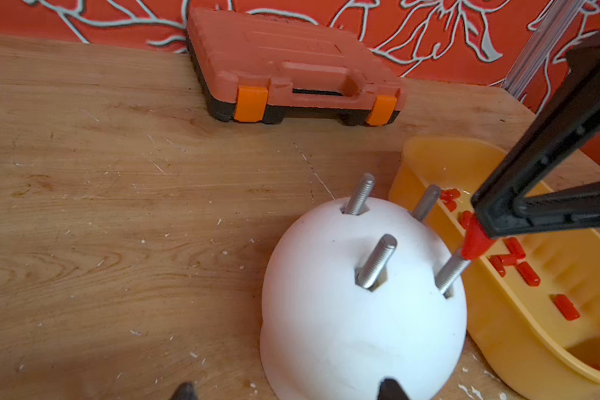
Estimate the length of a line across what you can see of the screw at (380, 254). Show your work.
Real size ≈ 2.7 cm
Opposite edges: (360, 286), (392, 237)
Size in pixels = √((392 - 360)² + (286 - 237)²) = 59 px
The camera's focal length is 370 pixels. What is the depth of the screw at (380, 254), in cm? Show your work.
Distance from the camera = focal length · real size / size in pixels = 370 · 2.7 / 59 = 16.9 cm
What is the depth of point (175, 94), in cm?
44.4
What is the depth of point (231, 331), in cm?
25.5
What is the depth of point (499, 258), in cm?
37.7
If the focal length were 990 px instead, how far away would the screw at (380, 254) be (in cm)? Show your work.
Distance from the camera = focal length · real size / size in pixels = 990 · 2.7 / 59 = 45.3 cm
